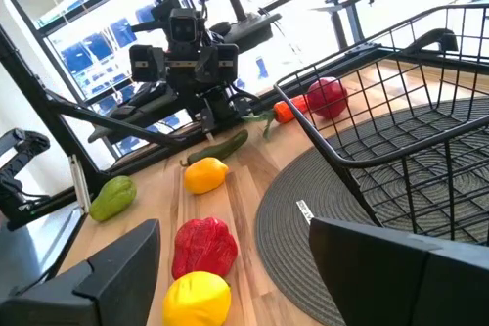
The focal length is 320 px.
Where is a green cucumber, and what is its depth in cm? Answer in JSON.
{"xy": [219, 151], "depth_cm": 60.2}
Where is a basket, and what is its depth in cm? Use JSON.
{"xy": [415, 146], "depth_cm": 18.2}
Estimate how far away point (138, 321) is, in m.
0.081
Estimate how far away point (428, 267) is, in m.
0.061
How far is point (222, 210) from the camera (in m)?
0.461
